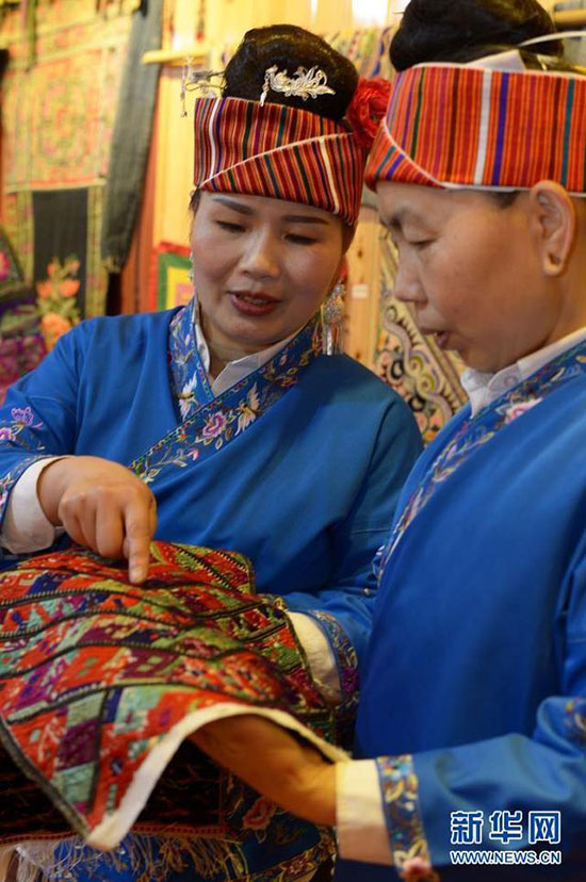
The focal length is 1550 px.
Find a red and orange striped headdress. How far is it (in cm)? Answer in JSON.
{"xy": [288, 150], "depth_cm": 145.1}
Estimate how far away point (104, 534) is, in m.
1.267
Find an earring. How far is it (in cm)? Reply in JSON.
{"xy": [334, 321], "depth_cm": 157.5}
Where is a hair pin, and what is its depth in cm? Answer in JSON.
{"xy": [295, 83], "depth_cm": 145.6}
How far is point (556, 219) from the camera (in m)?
1.161
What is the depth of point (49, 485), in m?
1.381
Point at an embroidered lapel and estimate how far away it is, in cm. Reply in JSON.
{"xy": [227, 406], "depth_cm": 150.0}
